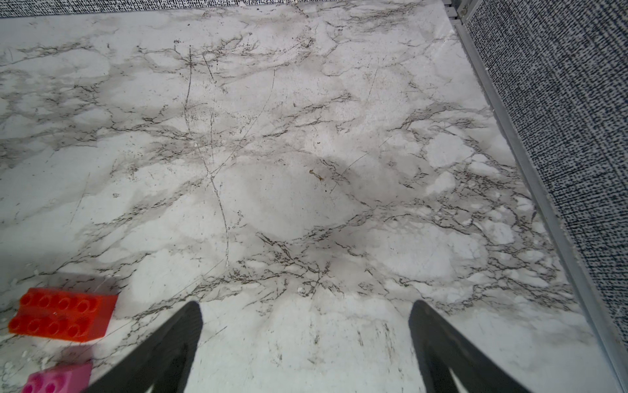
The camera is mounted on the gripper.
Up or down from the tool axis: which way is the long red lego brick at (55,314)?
Down.
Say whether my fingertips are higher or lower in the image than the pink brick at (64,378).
Higher.
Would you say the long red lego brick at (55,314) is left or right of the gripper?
Left.
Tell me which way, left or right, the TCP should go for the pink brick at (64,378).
Left.
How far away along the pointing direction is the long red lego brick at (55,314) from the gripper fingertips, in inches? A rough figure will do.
2in.
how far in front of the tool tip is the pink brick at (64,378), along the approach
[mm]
25mm.
